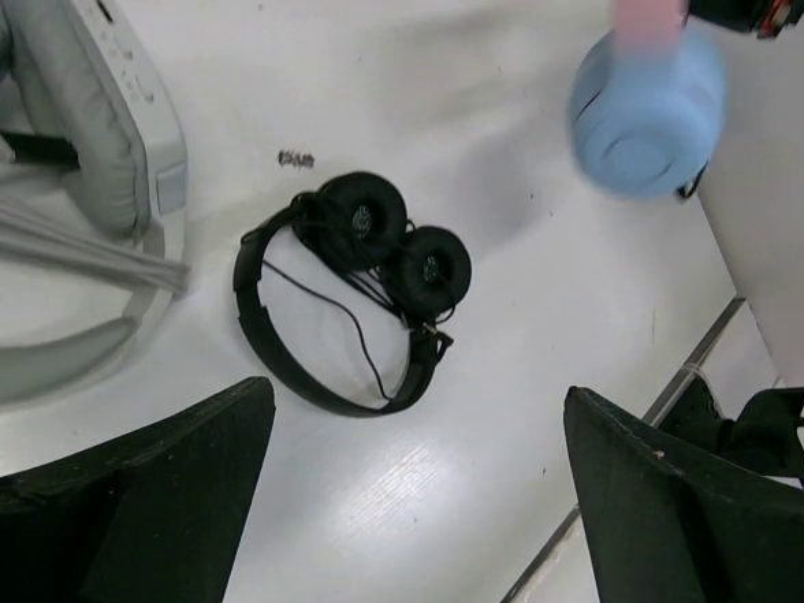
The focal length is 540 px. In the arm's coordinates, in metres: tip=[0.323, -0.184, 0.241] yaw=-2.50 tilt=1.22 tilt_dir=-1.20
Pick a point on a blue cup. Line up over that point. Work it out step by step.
Blue cup: at (646, 111)
Spot straight below the gripper: (210, 431)
Error right in the image ≈ 0.126 m
Error up in the image ≈ 0.145 m
Image right, in the arm's axes = (cos(yaw), sin(yaw)) = (cos(-2.50), sin(-2.50)) = (-0.801, -0.598)
Image up, in the arm's axes = (-sin(yaw), cos(yaw)) = (0.598, -0.801)
Move = error right × image right + error up × image up = 0.126 × (-0.801, -0.598) + 0.145 × (0.598, -0.801) = (-0.014, -0.191) m
Target = tip + move = (0.323, -0.184) + (-0.014, -0.191) = (0.309, -0.375) m
Distance to move = √((-0.014)² + (-0.191)²) = 0.192 m
Lined up before moving (within 0.02 m)? 0.192 ≥ 0.02, so no
